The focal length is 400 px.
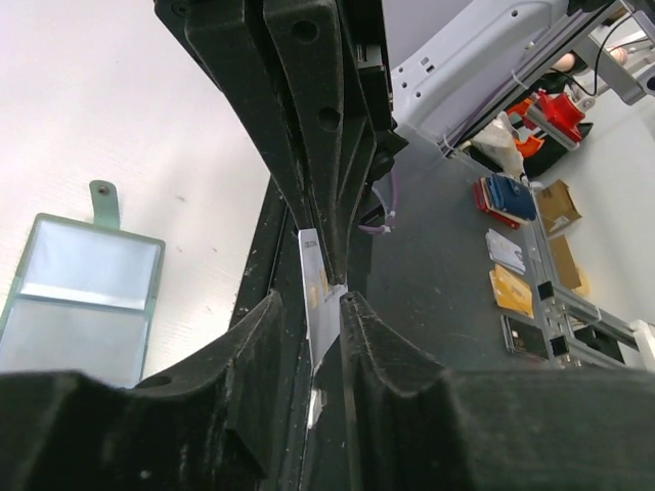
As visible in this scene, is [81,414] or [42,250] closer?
[81,414]

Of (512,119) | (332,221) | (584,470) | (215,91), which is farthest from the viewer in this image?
(512,119)

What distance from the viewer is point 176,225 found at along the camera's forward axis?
40.9 cm

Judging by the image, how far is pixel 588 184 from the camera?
237.8 cm

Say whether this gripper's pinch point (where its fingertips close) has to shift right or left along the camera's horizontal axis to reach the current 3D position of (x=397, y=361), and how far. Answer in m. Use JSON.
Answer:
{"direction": "right", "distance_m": 0.020}

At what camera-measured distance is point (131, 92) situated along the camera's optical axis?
1.506 feet

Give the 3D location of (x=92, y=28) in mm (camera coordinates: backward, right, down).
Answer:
(-474, -285, -266)

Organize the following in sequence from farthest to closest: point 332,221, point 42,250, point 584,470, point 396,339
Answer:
point 42,250
point 332,221
point 396,339
point 584,470

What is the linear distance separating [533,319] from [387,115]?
59.4cm

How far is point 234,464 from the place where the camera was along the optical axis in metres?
0.070

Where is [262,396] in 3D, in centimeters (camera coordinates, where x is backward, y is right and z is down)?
(-9.5, -1.6, 3.5)

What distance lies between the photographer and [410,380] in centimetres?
6.7

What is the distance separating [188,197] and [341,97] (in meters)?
0.330

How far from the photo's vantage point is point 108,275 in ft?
1.107

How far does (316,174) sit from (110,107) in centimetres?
37.9

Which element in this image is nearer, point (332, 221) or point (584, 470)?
point (584, 470)

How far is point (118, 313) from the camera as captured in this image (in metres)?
0.330

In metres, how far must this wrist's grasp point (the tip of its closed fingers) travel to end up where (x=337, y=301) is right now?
0.051

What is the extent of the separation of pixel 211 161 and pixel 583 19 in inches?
21.71

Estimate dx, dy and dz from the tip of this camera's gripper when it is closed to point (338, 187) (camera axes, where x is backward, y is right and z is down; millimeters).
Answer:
(-32, 10, -47)

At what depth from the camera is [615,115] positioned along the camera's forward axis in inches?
95.12

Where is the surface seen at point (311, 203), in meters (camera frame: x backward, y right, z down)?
(-0.174, -0.008, -0.021)

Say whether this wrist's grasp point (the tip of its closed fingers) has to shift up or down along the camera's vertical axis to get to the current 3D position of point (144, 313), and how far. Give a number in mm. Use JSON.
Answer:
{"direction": "down", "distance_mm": 35}

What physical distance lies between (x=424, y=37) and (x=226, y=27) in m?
0.637

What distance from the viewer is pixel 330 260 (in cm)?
18.4

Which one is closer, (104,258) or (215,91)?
(104,258)

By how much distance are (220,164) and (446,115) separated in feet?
1.539
